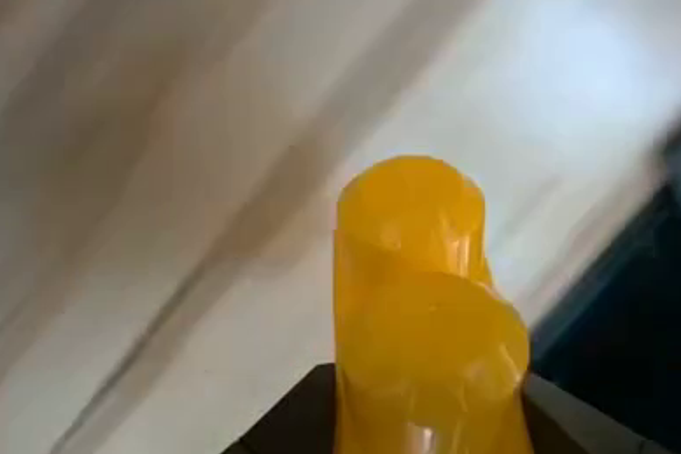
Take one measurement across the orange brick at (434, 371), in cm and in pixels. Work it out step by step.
Actual size: about 2.6 cm
Edges: (337, 376), (526, 368)
Size in pixels = sqrt((526 - 337)^2 + (376 - 368)^2) = 189 px
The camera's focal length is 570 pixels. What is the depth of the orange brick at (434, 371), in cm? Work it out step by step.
Distance = focal length * actual size / size in pixels = 570 * 2.6 / 189 = 7.8 cm
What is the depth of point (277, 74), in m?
0.121
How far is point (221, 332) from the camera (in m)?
0.150
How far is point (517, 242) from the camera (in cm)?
20.4
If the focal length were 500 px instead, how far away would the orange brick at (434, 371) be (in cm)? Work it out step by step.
Distance = focal length * actual size / size in pixels = 500 * 2.6 / 189 = 6.9 cm
